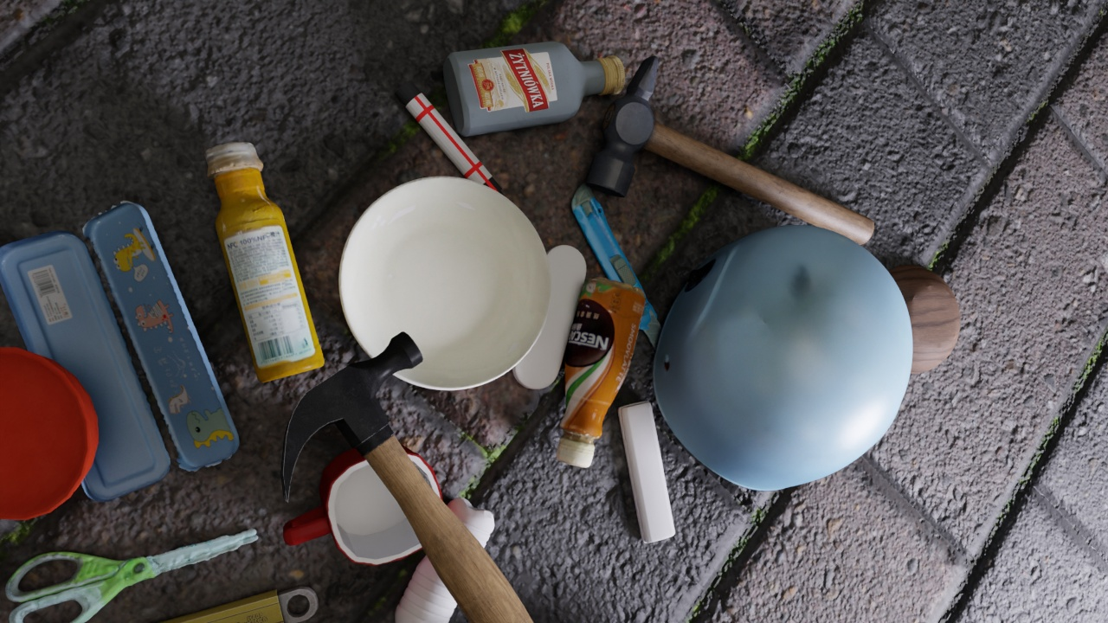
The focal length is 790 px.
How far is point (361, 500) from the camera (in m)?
0.580
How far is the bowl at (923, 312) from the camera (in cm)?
85.3
